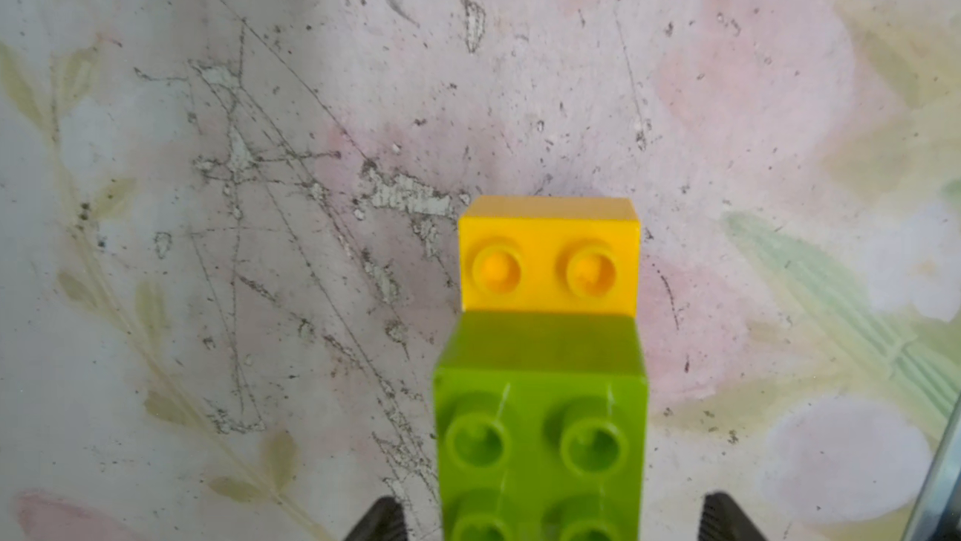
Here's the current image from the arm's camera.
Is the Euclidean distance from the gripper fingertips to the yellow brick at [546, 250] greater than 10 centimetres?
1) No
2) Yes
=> 1) No
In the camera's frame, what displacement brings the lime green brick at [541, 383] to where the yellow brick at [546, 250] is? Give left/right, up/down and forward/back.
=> Right 0.0 centimetres; up 1.7 centimetres; forward 1.5 centimetres
